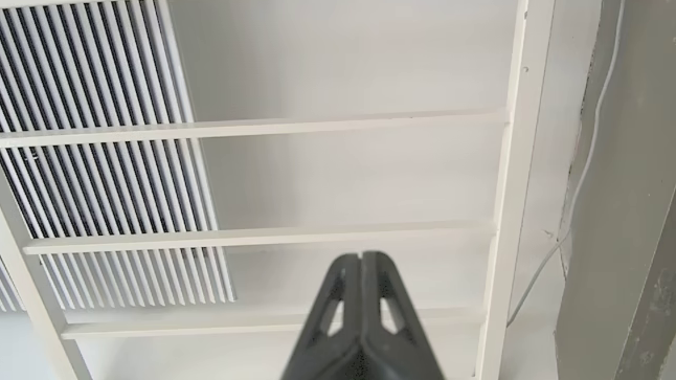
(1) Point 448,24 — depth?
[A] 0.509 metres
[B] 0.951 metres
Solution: B
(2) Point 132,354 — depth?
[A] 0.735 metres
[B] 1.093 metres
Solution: B
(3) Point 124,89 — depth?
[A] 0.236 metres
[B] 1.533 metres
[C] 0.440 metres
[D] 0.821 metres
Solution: D
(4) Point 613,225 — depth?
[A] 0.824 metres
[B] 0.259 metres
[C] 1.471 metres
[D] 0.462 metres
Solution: A
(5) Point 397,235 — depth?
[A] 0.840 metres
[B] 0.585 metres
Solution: A
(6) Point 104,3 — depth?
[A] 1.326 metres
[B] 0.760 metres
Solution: B
